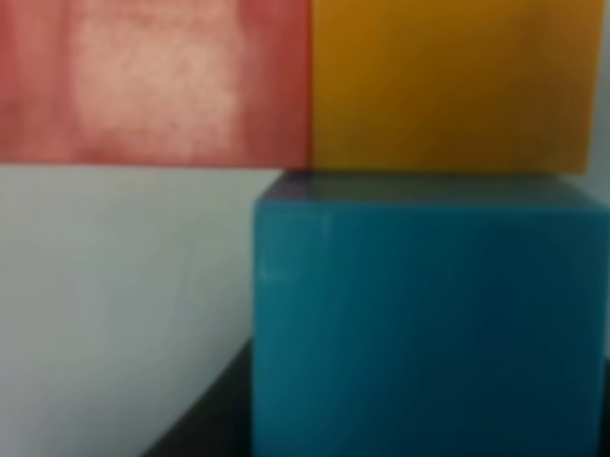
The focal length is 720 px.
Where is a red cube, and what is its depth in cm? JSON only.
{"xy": [155, 30], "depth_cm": 10.2}
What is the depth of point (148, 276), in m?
0.141
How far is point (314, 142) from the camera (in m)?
0.106
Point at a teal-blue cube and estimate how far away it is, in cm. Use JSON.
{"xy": [432, 313], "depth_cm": 9.1}
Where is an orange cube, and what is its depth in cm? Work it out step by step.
Location: (462, 33)
Opposite edges: (313, 34), (600, 36)
Size in pixels = sqrt((600 - 313)^2 + (36 - 34)^2) = 287 px
Actual size ≈ 4.1 cm
Depth = focal length * actual size / size in pixels = 720 * 4.1 / 287 = 10.3 cm
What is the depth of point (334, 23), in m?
0.103
